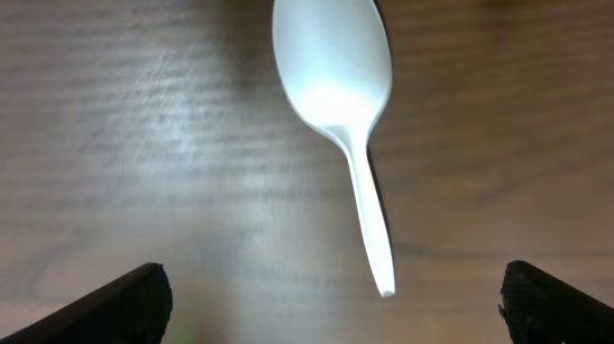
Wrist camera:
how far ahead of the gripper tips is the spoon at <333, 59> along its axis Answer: Approximately 52 mm.
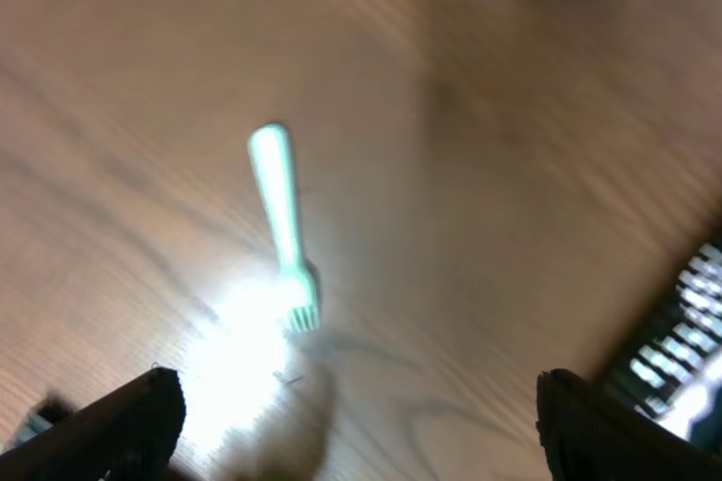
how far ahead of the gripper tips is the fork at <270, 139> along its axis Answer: Approximately 258 mm.
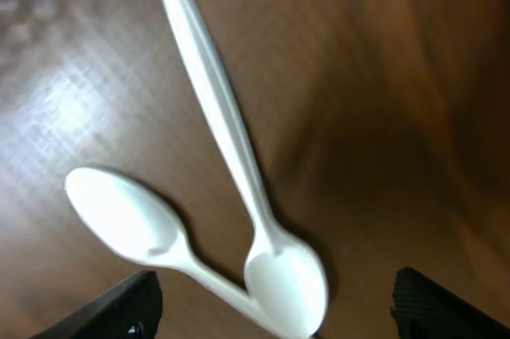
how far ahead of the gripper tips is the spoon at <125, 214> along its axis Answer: Approximately 59 mm.
